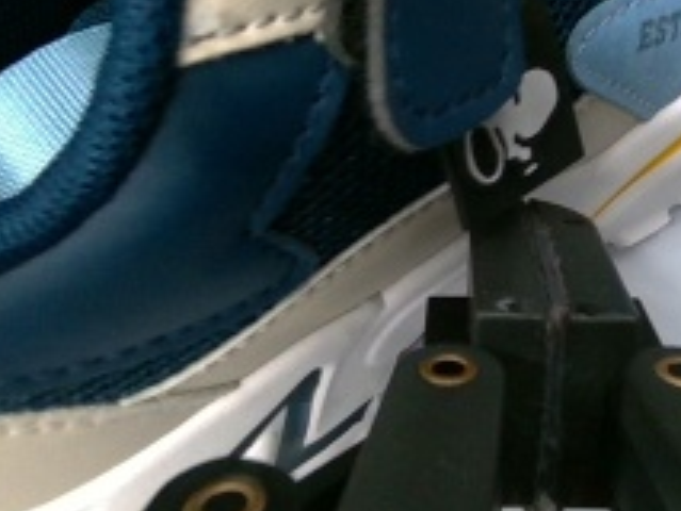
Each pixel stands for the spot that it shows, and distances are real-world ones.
What's the distance between pixel x=573, y=378 and pixel x=241, y=493? A rough figure will do. Tell me briefly. -> Best guess: 0.04 m.
Tell me the distance from the viewpoint to pixel x=593, y=483. A rough figure will do. Answer in a sentence. -> It's about 0.08 m away.
Report the depth value at pixel x=573, y=378. A rough figure will do. Tell me briefly. -> Roughly 0.07 m.
Could you estimate how far pixel x=241, y=493 is from the camera? A rough figure will do. Tell me briefly. -> Looks like 0.06 m.
Tell me the distance from the camera to pixel x=599, y=349. A rough figure will do. Tell me briefly. -> Looks like 0.07 m.
